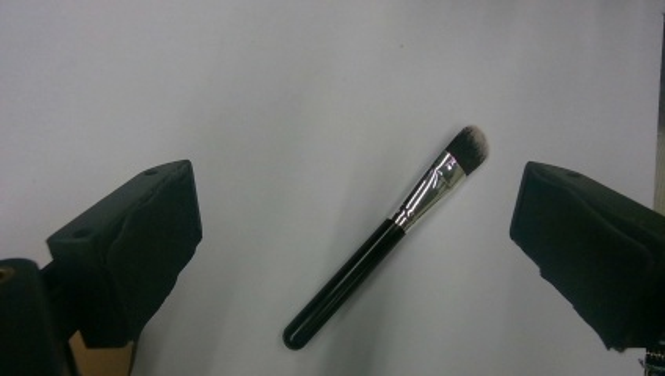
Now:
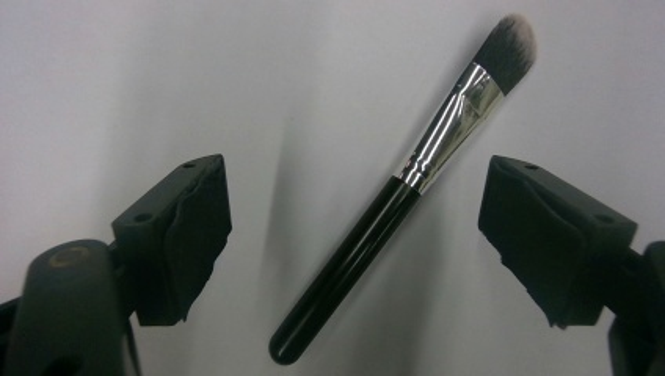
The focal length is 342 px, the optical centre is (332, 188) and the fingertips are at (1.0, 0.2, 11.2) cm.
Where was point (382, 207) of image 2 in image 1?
[377, 239]
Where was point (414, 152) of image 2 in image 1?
[403, 204]
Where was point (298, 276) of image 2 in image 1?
[303, 286]
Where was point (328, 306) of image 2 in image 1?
[331, 306]
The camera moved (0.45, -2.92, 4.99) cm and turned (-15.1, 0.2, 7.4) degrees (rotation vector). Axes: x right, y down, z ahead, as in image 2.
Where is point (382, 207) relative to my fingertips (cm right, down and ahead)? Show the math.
In image 1: (377, 239)
Lens distortion: small
Corrected for the turn = (377, 239) rotated by (15.1, -0.2, -7.4) degrees = (376, 142)
Shift in y = 142 - 207 = -65 px
Pixels from centre = 142 - 188 = -46 px
Depth = (focal length * move down - pixels from centre * move ahead) / shift = (342 * (-2.92) - (-46) * 4.99) / (-65) = (-998.64 - (-229.54)) / (-65) = -769.1 / (-65) = 11.8 cm
Right of the camera = (x - centre x) * depth / focal length = (382 - 332) * 11.8 / 342 = 1.7 cm
Down from the camera = (y - centre y) * depth / focal length = (207 - 188) * 11.8 / 342 = 0.7 cm
From the fingertips = (right, down, depth) - fingertips = (1.7, 0.7, 11.8) - (1.0, 0.2, 11.2) = (0.7, 0.5, 0.6) cm
Between the fingers? yes
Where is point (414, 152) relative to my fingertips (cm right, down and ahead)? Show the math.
In image 1: (403, 204)
Lens distortion: small
Corrected for the turn = (403, 204) rotated by (15.1, -0.2, -7.4) degrees = (399, 103)
Shift in y = 103 - 152 = -49 px
Pixels from centre = 103 - 188 = -85 px
Depth = (focal length * move down - pixels from centre * move ahead) / shift = (342 * (-2.92) - (-85) * 4.99) / (-49) = (-998.64 - (-424.15)) / (-49) = -574.49 / (-49) = 11.7 cm
Right of the camera = (x - centre x) * depth / focal length = (414 - 332) * 11.7 / 342 = 2.8 cm
Down from the camera = (y - centre y) * depth / focal length = (152 - 188) * 11.7 / 342 = -1.2 cm
From the fingertips = (right, down, depth) - fingertips = (2.8, -1.2, 11.7) - (1.0, 0.2, 11.2) = (1.8, -1.4, 0.5) cm
Between the fingers? maybe
